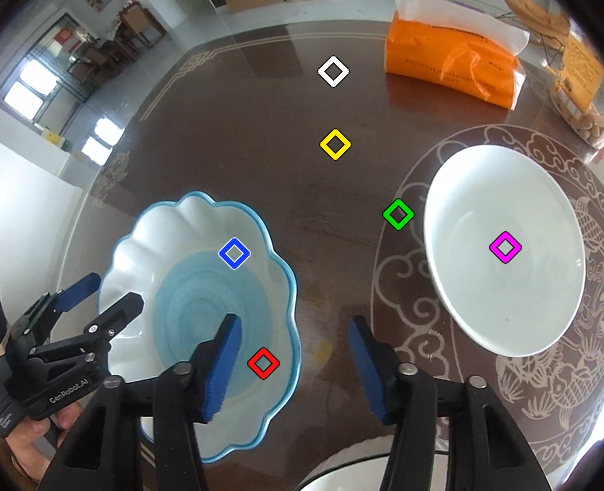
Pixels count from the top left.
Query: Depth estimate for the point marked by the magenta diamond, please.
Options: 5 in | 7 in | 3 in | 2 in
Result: 5 in
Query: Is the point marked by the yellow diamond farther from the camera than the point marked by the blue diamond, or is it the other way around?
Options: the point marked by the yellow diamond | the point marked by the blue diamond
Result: the point marked by the yellow diamond
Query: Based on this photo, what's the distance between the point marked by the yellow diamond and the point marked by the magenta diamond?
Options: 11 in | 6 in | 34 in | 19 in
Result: 6 in
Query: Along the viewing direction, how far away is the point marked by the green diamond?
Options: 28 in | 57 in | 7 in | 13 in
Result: 7 in
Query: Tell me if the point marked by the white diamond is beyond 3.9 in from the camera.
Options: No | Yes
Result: Yes
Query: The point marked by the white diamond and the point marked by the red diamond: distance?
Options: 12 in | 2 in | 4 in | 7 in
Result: 12 in
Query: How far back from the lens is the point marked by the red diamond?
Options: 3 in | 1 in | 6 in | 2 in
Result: 6 in
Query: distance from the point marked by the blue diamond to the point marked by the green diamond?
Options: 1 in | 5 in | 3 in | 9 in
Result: 5 in
